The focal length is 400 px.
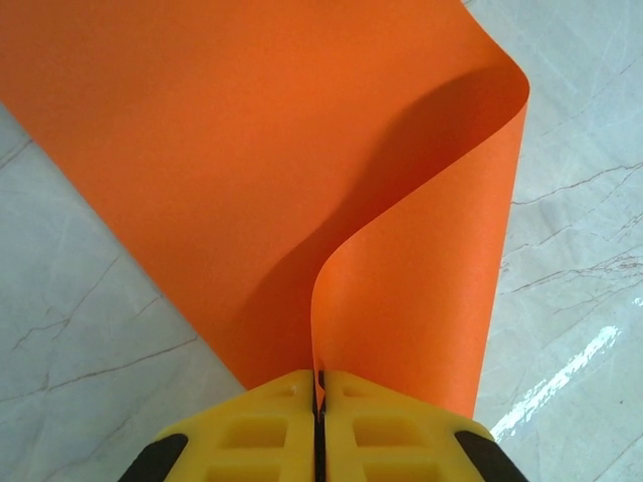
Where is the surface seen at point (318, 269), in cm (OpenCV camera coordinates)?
(0.1, 0.6, 9.2)

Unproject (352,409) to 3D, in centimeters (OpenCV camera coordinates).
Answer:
(0.6, 3.0, 7.0)

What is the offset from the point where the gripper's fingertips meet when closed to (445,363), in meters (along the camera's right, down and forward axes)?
(0.032, -0.005, 0.005)

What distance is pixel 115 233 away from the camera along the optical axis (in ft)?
0.26

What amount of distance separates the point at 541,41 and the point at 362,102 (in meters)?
0.06

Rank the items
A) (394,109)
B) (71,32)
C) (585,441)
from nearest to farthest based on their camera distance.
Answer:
1. (71,32)
2. (394,109)
3. (585,441)

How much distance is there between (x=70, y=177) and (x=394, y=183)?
7.0 centimetres

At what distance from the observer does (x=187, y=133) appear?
8.2 cm

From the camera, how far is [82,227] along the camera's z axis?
79mm

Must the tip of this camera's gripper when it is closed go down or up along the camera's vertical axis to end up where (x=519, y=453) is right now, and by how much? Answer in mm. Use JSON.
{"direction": "down", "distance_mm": 26}

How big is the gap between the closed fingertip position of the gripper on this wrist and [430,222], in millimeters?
49

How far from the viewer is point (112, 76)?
7.7 centimetres

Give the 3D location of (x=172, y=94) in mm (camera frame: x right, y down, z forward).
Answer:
(-29, -30, 80)

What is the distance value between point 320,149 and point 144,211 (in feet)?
0.13

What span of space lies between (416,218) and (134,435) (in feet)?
0.27

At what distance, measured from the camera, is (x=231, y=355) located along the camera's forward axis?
8.8 centimetres

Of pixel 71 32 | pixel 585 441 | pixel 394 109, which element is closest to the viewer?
pixel 71 32

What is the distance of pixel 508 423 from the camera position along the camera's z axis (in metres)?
0.11

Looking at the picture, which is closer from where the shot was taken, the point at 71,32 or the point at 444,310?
the point at 71,32

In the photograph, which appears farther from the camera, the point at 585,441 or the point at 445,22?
the point at 585,441

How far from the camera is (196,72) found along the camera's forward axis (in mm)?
81

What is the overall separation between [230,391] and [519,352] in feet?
0.26

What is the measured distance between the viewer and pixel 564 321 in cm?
11.4

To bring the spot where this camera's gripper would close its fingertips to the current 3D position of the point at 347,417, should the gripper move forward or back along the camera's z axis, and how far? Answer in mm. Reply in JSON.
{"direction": "back", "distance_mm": 25}

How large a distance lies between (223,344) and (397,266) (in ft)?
0.14

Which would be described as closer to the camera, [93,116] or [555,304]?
[93,116]

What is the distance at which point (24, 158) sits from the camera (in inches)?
2.97
